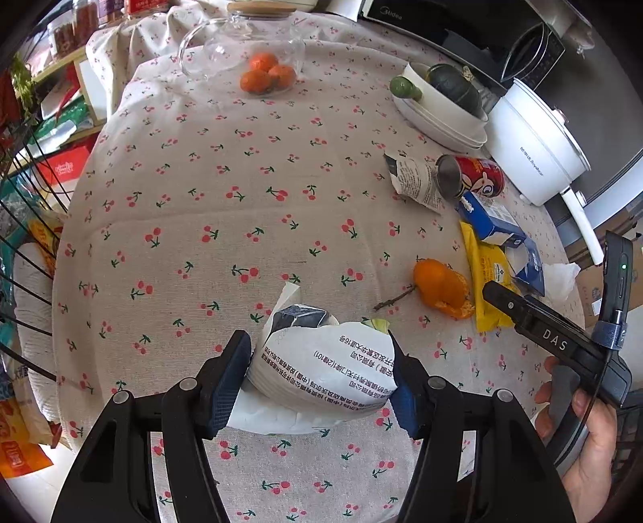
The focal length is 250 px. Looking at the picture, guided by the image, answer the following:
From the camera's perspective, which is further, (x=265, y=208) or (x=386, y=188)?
(x=386, y=188)

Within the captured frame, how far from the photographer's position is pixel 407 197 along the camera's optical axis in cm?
23.0

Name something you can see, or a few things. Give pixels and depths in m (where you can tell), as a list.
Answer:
- crumpled white printed wrapper (325,373): 0.087 m
- glass jug (241,52)
- cherry-print tablecloth (201,201): 0.174 m

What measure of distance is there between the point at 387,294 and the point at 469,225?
13.0cm

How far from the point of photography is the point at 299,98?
10.23 inches

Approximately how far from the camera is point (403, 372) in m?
0.081

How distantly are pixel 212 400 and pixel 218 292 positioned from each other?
0.322ft

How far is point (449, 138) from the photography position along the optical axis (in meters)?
0.264

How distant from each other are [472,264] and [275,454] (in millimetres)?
240

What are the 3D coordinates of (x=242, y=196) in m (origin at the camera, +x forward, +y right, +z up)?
(0.186, -0.057, 0.060)

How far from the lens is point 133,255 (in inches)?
5.72

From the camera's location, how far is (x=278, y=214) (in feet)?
0.614

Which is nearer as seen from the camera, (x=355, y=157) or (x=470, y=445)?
(x=470, y=445)

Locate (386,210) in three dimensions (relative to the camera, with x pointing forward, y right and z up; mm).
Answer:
(216, 66, 56)

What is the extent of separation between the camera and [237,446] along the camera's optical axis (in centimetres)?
12.0

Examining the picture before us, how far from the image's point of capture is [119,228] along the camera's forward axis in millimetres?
148

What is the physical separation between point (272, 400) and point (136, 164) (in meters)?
0.229

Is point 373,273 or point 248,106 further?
point 248,106
